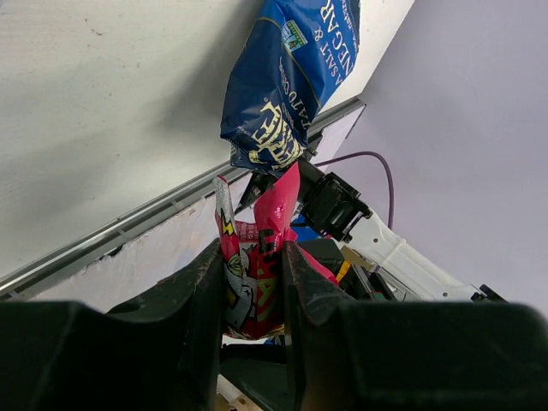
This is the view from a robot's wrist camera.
**How far from the camera would you say the pink wrapper @ (274, 223) is?
A. 18.6 centimetres
B. 6.2 centimetres
C. 9.0 centimetres
D. 12.9 centimetres**
D.

**Depth order question: does pixel (342, 175) come after pixel (378, 132) going away from the camera?
A. Yes
B. No**
A.

**Can you tell if pixel (456, 183) is closer to the camera than pixel (342, 79)?
A. No
B. Yes**
A.

**i need the depth for pixel (393, 201)
A. 49.4 centimetres
B. 78.9 centimetres
C. 125.9 centimetres**
B.

**Quick one: pixel (240, 43) or pixel (159, 276), which is farther out from the camera?
A. pixel (159, 276)
B. pixel (240, 43)**
A.

